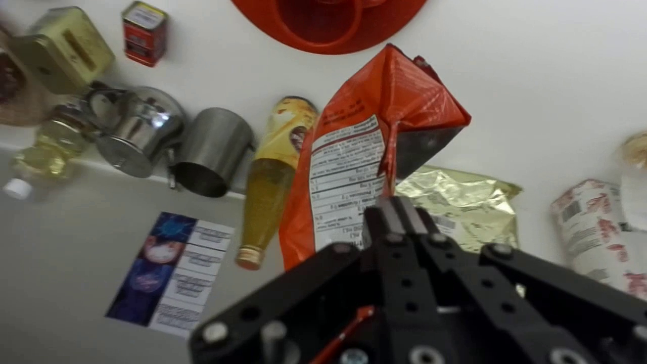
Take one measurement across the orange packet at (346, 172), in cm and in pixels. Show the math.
Actual span ≈ 12.7 cm
Endpoints: (281, 249), (434, 71)
Span in the image = √((434 − 281)² + (249 − 71)²) = 235 px
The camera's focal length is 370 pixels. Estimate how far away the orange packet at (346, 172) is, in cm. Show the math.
Depth = focal length × actual span / span in the image = 370 × 12.7 / 235 = 20.0 cm
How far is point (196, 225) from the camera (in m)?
0.622
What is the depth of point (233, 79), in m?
0.585
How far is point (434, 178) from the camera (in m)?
0.625
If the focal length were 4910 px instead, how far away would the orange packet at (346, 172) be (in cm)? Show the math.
Depth = focal length × actual span / span in the image = 4910 × 12.7 / 235 = 265.3 cm
